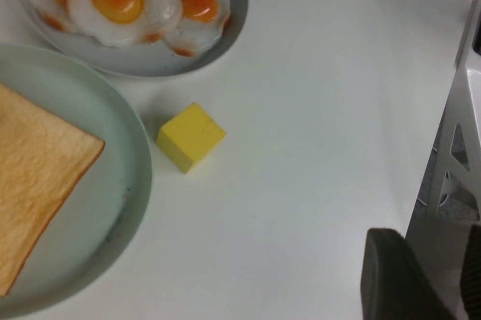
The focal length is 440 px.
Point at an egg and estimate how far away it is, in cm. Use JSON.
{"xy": [121, 12], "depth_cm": 35.5}
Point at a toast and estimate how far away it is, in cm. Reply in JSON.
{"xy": [24, 155], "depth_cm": 29.1}
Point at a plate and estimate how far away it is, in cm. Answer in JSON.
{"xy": [91, 229], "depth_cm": 30.8}
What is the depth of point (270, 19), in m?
0.424
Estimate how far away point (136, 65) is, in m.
0.358
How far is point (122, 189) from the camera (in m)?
0.324
